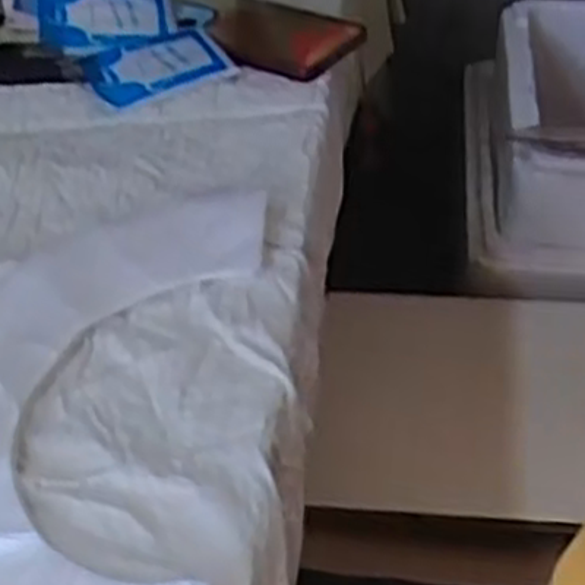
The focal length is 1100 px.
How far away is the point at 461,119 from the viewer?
105.8 cm

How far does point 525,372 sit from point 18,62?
1.468 feet

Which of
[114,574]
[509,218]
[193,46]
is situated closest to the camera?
[114,574]

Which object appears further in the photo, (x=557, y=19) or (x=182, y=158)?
(x=557, y=19)

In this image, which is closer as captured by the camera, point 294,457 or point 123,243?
point 294,457

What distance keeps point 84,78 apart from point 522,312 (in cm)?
39.6

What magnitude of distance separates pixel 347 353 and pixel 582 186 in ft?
0.754

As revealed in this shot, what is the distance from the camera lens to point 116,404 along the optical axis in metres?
0.524

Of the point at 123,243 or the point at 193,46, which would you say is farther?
the point at 193,46

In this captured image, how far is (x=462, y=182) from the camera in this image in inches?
39.70

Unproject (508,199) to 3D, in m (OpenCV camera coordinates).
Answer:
(0.179, -0.077, 0.900)

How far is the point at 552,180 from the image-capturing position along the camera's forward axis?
86.9 cm

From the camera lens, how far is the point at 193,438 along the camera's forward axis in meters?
0.504

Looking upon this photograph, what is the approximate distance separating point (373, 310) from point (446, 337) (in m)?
0.062

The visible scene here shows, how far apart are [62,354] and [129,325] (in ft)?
0.121

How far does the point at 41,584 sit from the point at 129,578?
0.035m

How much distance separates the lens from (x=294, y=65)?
28.53 inches

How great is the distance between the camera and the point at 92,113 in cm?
69.8

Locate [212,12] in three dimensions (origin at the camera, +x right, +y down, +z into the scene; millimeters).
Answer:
(-57, -199, 773)

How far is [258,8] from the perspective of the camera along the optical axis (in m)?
0.801

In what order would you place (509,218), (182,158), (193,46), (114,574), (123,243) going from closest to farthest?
(114,574)
(123,243)
(182,158)
(193,46)
(509,218)

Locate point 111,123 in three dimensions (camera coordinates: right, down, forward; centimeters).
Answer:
(-11.4, -10.7, 69.2)

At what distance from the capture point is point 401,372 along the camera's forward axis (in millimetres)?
863
